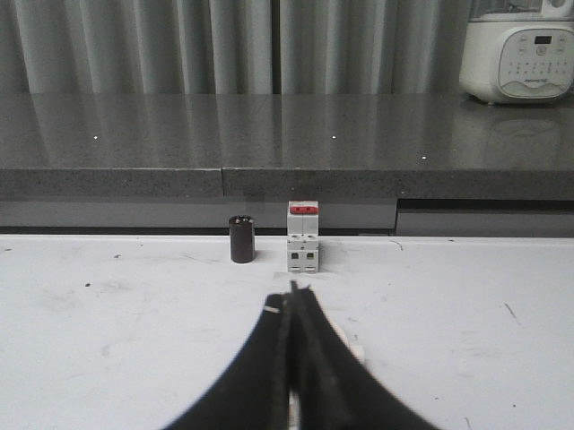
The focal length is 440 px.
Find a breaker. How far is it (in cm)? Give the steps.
Pixel: (304, 236)
Opposite edges: (287, 236), (318, 236)
Size in the image = 318 - 287 = 31 px
Actual size ~ 3.5 cm
Distance = focal length * actual size / size in the image = 440 * 3.5 / 31 = 49.7 cm
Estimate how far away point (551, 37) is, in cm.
84.8
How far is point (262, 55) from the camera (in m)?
1.129
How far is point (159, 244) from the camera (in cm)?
58.0
